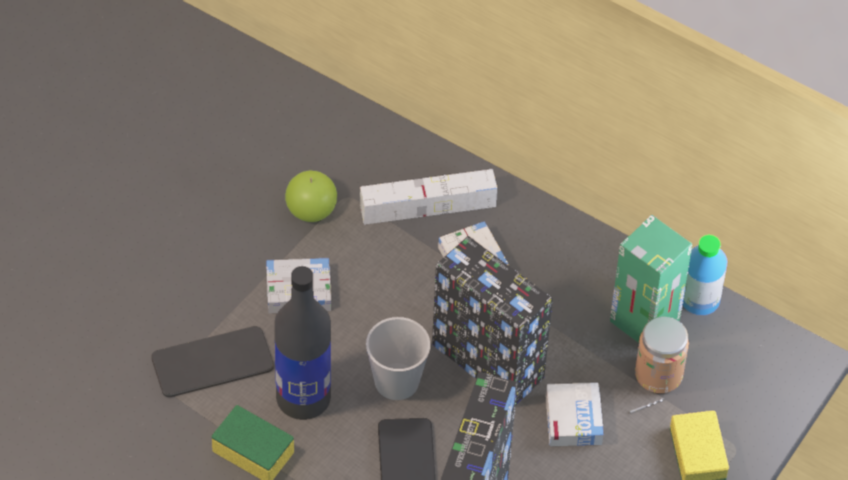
- What's the z-distance of the bottle at (705, 276) from the camera? Tell me briefly.
- Depth: 4.48m.
- Work out how far the box at (490, 317) is from the camera's viewpoint. Tell me briefly.
- 4.34m or so.
- does the surface at (308, 375) sit further than 2m away from the lens
True or false?
- true
- Along the viewing direction, how far away is the surface at (696, 443)? Tell me briefly.
- It's 4.40m away.
- Which of the surface at (481, 363) and the surface at (224, 10) is at the front, depth-wise? Tell me briefly.
- That would be the surface at (481, 363).
- At what distance from the camera does the surface at (452, 310) appear? Tell me briefly.
- Roughly 4.41m from the viewpoint.
- Quick one: depth of the surface at (546, 131)? Tell me briefly.
- About 4.91m.
